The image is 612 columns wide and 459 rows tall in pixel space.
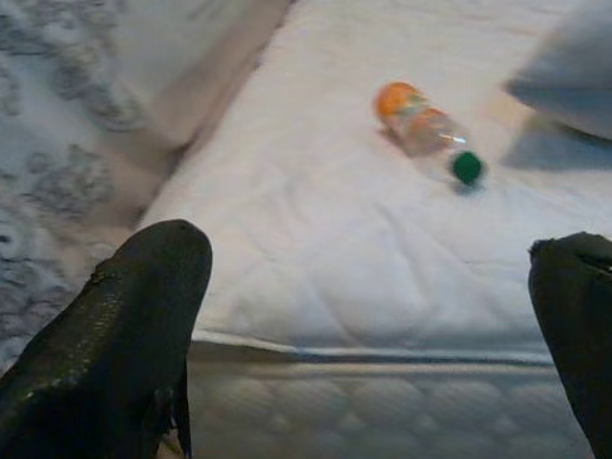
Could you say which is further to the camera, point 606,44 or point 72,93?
point 72,93

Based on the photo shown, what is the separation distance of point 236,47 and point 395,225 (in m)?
0.585

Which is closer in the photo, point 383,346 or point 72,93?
point 383,346

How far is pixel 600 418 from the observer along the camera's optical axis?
0.075 meters

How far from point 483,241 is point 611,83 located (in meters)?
0.177

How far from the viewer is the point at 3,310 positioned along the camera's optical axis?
38.4 cm

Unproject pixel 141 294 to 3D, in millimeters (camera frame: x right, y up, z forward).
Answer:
(-23, -9, 74)

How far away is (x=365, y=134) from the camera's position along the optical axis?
24.81 inches

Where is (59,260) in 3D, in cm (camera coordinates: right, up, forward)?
(-20.2, -2.5, 43.2)

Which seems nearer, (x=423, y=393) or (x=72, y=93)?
(x=423, y=393)

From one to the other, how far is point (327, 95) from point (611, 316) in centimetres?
71.4

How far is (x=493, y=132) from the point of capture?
0.582 meters

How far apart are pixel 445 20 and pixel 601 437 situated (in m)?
0.996

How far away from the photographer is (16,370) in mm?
63

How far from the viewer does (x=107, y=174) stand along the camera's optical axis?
0.560m

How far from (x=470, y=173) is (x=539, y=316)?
16.31 inches

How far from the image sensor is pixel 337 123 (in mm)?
673

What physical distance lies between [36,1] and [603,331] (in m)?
0.585

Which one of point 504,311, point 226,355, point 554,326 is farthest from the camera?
point 226,355

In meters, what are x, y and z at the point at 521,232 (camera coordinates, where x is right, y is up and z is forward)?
(0.193, -0.003, 0.455)

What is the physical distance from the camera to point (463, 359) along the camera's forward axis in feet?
1.471

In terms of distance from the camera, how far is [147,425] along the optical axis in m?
0.074

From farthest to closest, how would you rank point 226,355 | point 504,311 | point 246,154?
point 246,154 > point 226,355 > point 504,311
